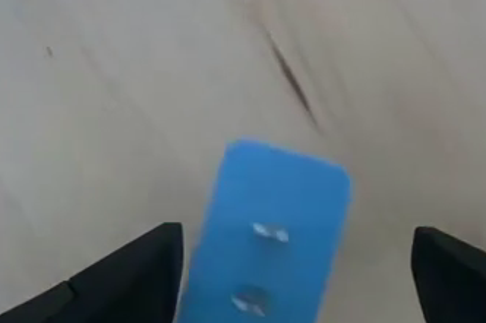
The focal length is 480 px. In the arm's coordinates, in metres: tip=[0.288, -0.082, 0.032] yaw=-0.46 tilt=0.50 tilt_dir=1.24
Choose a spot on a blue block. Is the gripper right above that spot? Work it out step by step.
Blue block: pixel (262, 257)
Where the gripper would land: (295, 245)
Offset right in the picture: about -0.007 m
Offset up in the picture: about -0.002 m
Picture right, in the arm's axes = (cos(yaw), sin(yaw)) = (cos(-0.46), sin(-0.46)) = (0.896, -0.444)
Picture up, in the arm's axes = (-sin(yaw), cos(yaw)) = (0.444, 0.896)
Move = offset right * picture right + offset up * picture up = -0.007 * (0.896, -0.444) + (-0.002) * (0.444, 0.896) = (-0.007, 0.001) m
Goal = tip + move = (0.288, -0.082) + (-0.007, 0.001) = (0.281, -0.081) m
Distance to move = sqrt((-0.007)^2 + 0.001^2) = 0.007 m
Lined up (within 0.02 m)? 0.007 < 0.02, so yes
